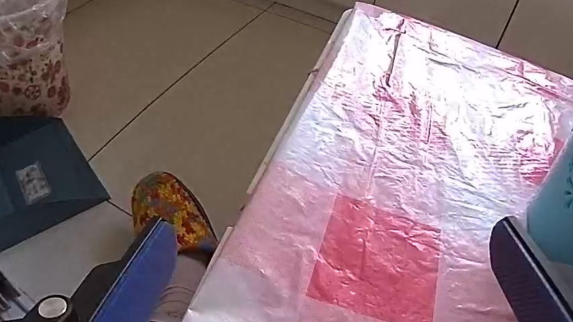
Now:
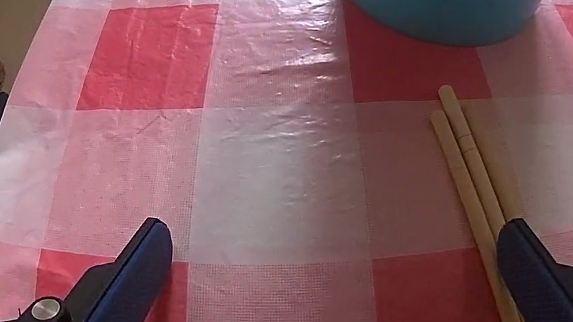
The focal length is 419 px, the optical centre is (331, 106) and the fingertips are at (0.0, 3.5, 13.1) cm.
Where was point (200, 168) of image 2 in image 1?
out of view
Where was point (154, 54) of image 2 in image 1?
[385, 263]
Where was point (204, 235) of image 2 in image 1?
out of view
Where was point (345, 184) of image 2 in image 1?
out of view
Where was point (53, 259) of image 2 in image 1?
out of view
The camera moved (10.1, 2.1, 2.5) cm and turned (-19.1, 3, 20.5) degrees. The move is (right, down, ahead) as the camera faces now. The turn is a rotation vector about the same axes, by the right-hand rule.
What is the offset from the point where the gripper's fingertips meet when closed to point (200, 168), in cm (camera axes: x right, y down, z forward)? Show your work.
Match in image 1: out of view, so can't triangulate
Depth ≈ 13.6 cm
Right of the camera ≈ -4.4 cm
Down from the camera ≈ 2.1 cm
Offset = (right, down, depth) - fingertips = (-4.4, 2.1, 13.6) - (0.0, 3.5, 13.1) = (-4.4, -1.4, 0.5) cm
Between the fingers? maybe
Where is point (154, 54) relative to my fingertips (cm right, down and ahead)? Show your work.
Match in image 1: (385, 263)
Lens distortion: too large to triangulate
Depth ≈ 16.3 cm
Right of the camera ≈ -7.4 cm
Down from the camera ≈ -2.2 cm
Offset = (right, down, depth) - fingertips = (-7.4, -2.2, 16.3) - (0.0, 3.5, 13.1) = (-7.4, -5.7, 3.2) cm
Between the fingers? no
